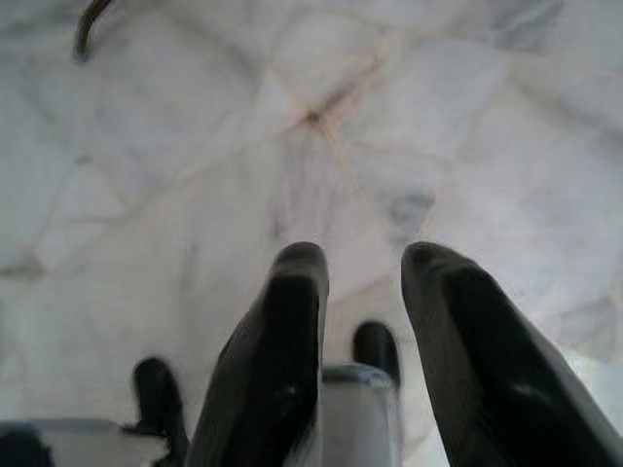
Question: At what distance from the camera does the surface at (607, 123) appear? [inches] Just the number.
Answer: 25

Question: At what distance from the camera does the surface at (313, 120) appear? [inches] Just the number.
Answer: 28

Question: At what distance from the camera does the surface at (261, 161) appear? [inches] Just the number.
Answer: 29

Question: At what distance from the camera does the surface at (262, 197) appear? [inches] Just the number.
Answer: 28

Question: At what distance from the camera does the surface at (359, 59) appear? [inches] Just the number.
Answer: 29

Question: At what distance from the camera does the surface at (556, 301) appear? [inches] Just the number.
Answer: 24

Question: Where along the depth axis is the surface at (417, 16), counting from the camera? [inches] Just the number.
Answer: 29

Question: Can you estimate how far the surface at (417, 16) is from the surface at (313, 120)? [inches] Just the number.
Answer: 11

